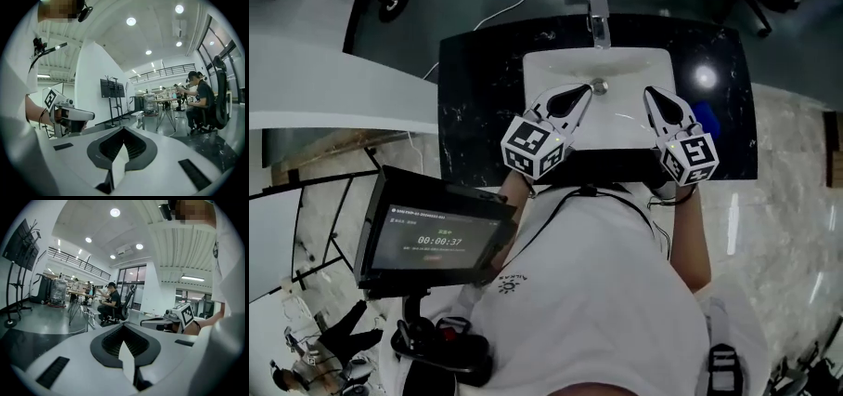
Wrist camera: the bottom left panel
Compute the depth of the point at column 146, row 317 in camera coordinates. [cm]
around 354.2 cm
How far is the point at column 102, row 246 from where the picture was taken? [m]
around 4.450 m
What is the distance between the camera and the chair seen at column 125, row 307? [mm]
around 1328 mm
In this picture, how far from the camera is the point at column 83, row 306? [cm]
around 276.4 cm
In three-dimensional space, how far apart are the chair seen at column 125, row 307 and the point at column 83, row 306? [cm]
around 259.9 cm
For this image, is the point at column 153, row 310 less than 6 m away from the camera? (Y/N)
Y
